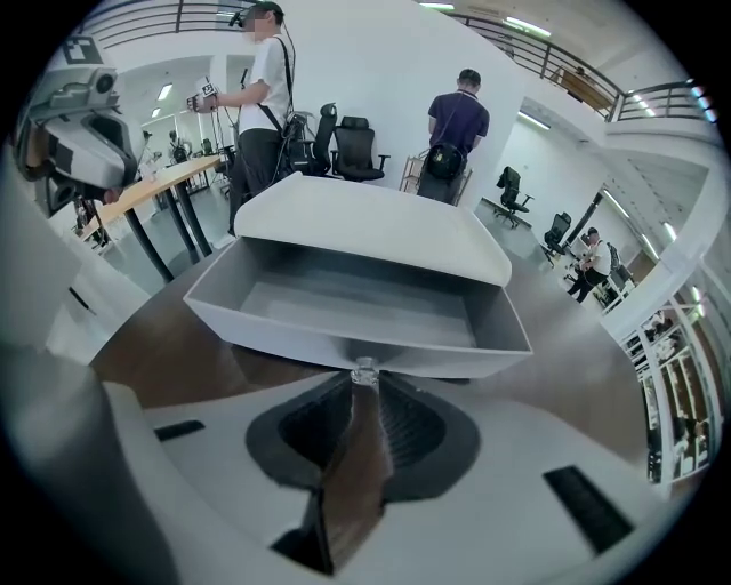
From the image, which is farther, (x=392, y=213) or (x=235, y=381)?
(x=392, y=213)

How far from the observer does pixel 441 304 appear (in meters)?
0.17

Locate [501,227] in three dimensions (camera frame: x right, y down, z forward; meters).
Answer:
(2.697, -1.178, 2.778)

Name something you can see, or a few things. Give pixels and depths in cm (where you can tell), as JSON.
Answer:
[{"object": "small clear knob", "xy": [363, 371]}, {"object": "drawer", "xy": [354, 303], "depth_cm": 15.7}]

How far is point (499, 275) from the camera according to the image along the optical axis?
0.12 m

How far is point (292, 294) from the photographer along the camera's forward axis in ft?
0.51

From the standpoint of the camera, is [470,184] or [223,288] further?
[470,184]

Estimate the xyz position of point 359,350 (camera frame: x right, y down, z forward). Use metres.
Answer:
(-0.004, 0.040, 0.106)

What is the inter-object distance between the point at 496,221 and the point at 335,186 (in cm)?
409.2

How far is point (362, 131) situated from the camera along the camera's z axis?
1.73 metres

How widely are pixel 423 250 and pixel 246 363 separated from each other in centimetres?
17.0

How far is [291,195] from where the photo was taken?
153mm

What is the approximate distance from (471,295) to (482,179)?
2178 millimetres

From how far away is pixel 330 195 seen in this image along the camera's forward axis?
0.540 feet

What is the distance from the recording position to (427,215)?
170 mm

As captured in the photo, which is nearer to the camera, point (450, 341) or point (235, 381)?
point (235, 381)

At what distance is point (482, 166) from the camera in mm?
1428

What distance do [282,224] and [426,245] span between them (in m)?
0.12
